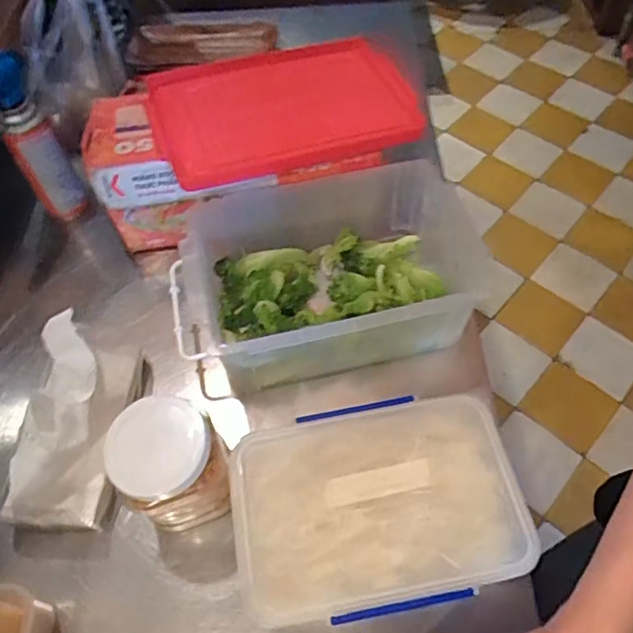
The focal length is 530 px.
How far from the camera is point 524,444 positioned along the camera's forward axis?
59.12 inches

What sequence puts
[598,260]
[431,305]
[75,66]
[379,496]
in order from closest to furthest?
[379,496] → [431,305] → [75,66] → [598,260]

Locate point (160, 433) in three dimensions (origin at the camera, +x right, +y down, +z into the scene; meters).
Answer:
(-0.137, 0.102, 0.469)

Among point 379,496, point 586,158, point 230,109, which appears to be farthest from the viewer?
point 586,158

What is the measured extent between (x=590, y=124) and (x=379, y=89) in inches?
89.55

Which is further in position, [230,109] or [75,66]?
[75,66]

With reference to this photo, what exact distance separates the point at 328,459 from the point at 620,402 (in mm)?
1437

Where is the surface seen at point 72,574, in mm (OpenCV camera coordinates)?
(-248, 261, 548)

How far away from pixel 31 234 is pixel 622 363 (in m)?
1.67

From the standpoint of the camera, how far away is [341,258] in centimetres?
71.6

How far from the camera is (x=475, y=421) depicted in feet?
1.72

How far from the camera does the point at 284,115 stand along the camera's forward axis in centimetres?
63.8

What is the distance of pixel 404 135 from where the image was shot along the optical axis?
65.6 cm

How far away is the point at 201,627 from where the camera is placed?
517 mm

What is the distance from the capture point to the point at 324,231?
73.4cm

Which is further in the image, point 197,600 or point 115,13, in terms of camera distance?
point 115,13

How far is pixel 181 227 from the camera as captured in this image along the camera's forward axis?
70.9cm

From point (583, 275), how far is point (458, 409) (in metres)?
1.54

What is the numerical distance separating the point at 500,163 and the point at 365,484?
2009 mm

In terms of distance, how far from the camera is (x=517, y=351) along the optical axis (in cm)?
170.2

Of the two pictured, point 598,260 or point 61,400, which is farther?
point 598,260

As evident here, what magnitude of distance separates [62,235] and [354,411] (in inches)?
21.12

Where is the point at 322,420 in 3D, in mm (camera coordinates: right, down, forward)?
(6, 101, 523)
